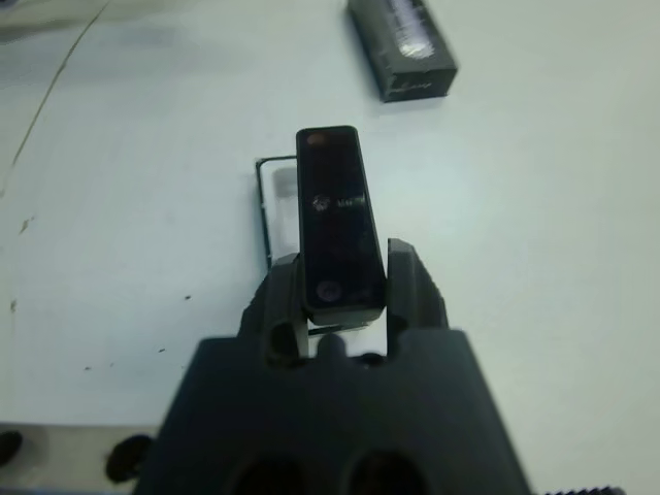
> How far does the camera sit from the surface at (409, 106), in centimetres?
23.3
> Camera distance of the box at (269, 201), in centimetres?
17.1
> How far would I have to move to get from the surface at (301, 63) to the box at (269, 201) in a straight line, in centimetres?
13.7
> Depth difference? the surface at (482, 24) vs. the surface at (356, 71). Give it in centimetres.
3.9
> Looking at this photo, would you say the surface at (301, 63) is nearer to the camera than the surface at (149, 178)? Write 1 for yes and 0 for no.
0
